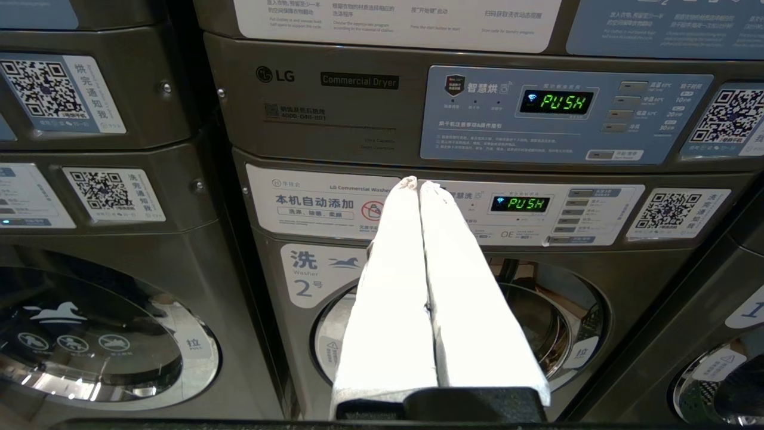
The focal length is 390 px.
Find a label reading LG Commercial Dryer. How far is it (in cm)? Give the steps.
Pixel: (502, 25)
Endpoints: (239, 26), (553, 26)
Apparent size = 553 − 239 = 314 px
Real size ≈ 28.5 cm
Depth = focal length × real size / apparent size = 390 × 28.5 / 314 = 35.4 cm
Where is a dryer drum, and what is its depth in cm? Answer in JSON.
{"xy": [553, 300], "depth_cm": 63.3}
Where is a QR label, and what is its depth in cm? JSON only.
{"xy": [115, 192], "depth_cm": 49.5}
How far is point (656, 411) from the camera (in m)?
0.85
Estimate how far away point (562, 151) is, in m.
0.43
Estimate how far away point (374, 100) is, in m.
0.40
